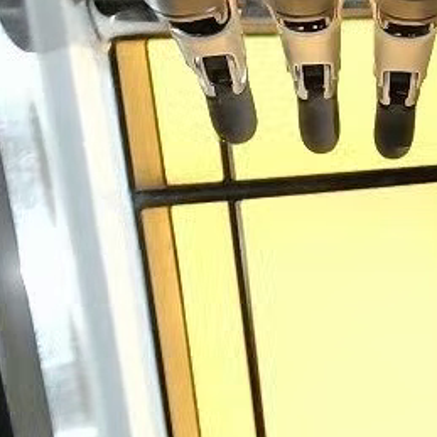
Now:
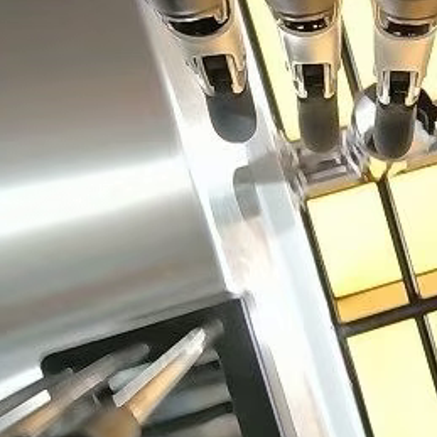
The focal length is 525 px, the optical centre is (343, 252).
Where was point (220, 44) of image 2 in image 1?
on the gripper
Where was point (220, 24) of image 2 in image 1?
on the gripper
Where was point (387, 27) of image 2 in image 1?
on the gripper
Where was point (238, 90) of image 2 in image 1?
on the gripper
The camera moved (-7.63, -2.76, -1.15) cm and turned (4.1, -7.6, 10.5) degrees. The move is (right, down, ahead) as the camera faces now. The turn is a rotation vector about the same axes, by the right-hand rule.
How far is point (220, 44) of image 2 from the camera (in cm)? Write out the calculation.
Match in image 1: it moves with the camera, so can't triangulate
Estimated depth: about 12.8 cm
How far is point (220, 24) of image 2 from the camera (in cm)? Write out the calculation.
Match in image 1: it moves with the camera, so can't triangulate
Estimated depth: about 11.5 cm
